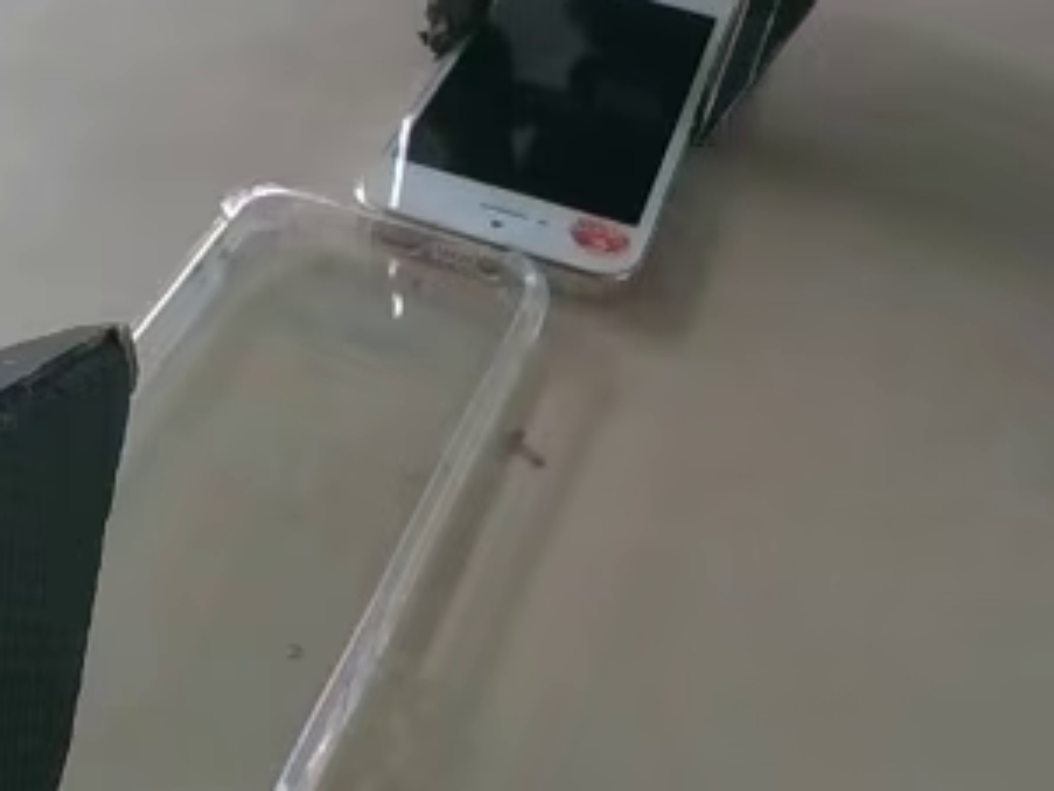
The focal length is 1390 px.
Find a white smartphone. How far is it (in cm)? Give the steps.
Position in the image: (544, 138)
Endpoints: (442, 63), (683, 149)
Span in pixels = √((683 - 442)² + (149 - 63)²) = 256 px
True span ≈ 5.4 cm
Distance from the camera = focal length · true span / span in pixels = 1390 · 5.4 / 256 = 29.3 cm
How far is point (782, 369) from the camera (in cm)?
24.2
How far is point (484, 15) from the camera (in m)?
0.305
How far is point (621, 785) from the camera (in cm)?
18.0
